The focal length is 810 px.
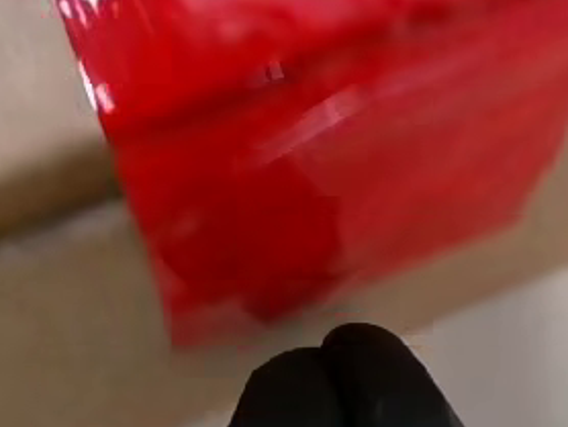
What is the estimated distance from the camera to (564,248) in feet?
0.339

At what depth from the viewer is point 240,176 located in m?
0.060

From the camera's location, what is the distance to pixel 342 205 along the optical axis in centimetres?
6.9

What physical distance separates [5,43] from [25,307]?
0.072 feet

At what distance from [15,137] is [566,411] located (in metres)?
0.074

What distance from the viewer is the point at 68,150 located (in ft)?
0.206

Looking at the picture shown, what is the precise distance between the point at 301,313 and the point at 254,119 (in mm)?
29

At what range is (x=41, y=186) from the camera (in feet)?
0.205

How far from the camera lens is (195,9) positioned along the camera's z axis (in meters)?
0.065

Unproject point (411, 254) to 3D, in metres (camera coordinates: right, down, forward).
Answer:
(0.013, 0.004, 0.084)

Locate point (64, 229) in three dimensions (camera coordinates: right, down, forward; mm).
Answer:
(-18, 1, 65)

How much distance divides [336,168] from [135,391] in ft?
0.135

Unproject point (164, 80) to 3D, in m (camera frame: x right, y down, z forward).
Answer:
(-0.009, -0.010, 0.062)

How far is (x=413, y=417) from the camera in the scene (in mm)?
66

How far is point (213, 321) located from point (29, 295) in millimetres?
19

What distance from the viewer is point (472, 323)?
0.346ft

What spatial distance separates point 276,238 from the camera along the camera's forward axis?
7.0 centimetres
